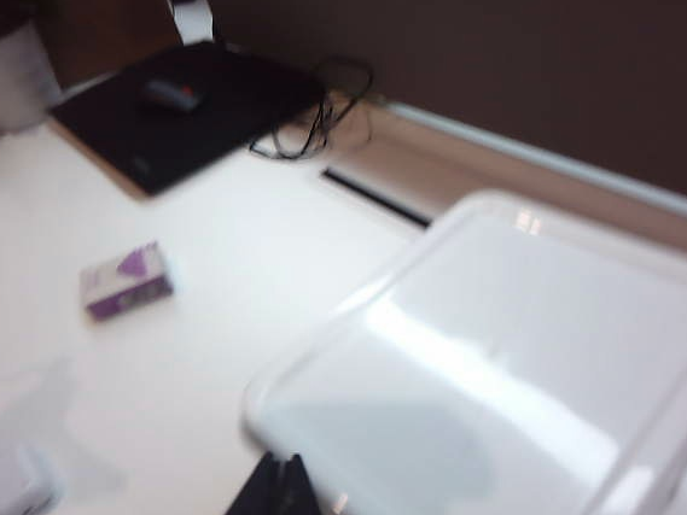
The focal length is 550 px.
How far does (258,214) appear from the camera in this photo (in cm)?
58.1

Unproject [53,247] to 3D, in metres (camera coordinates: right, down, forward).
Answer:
(-0.322, -0.011, 0.609)

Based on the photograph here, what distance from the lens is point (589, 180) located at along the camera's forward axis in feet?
1.680

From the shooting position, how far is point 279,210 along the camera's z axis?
58.0 centimetres

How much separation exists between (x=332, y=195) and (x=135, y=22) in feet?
2.027

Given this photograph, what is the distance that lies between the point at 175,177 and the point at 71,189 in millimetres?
153

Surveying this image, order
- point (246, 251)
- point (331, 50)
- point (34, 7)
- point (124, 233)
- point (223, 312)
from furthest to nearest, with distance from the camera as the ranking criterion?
1. point (34, 7)
2. point (331, 50)
3. point (124, 233)
4. point (246, 251)
5. point (223, 312)

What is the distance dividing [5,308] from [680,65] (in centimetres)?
62.0

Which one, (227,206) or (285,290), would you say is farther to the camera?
(227,206)

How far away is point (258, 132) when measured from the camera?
701 millimetres

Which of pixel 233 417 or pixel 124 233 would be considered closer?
pixel 233 417

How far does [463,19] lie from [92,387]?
454 mm

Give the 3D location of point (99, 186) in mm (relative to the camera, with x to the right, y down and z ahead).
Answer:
(-308, -90, 692)

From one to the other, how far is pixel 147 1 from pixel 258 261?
66.7cm

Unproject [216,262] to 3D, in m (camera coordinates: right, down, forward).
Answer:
(-0.124, 0.005, 0.535)

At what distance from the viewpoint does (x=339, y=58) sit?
68.6 cm

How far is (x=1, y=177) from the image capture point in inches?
30.07

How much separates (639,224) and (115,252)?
1.644 feet

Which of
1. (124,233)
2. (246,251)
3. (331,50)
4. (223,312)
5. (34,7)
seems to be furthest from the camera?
(34,7)

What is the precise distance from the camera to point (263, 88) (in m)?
0.759

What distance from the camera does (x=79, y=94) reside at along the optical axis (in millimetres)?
865

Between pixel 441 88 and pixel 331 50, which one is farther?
pixel 331 50

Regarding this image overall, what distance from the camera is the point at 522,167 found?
0.551 m
